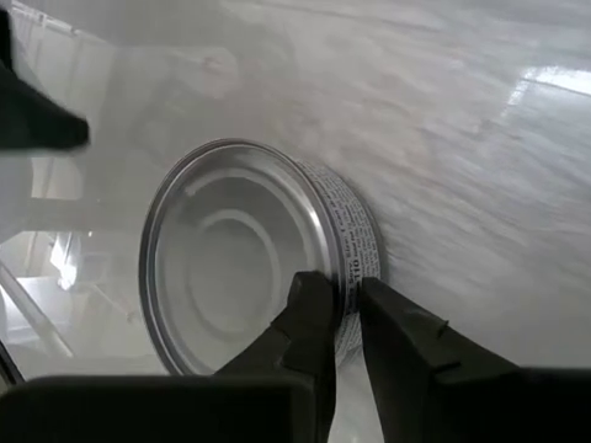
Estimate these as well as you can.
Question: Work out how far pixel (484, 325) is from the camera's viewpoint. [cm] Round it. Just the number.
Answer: 11

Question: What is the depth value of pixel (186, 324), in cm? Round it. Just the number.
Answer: 13

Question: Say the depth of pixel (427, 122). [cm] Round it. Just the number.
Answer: 12

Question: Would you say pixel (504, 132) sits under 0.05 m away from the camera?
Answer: nope

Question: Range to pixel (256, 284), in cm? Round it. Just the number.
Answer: 12

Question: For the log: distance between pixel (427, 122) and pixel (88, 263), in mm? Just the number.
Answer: 187

